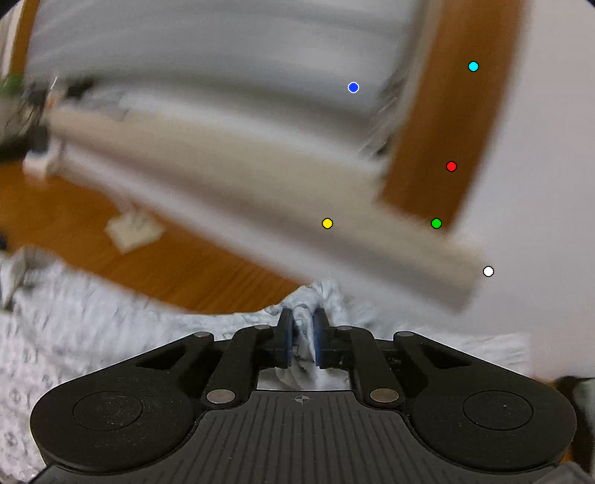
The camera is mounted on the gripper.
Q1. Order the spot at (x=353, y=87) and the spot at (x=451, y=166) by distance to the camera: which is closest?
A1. the spot at (x=451, y=166)

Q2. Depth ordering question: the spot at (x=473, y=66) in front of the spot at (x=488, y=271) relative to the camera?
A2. yes

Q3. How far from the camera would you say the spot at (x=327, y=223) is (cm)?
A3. 22.5 cm

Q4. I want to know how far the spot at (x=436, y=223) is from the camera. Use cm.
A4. 21.2 cm

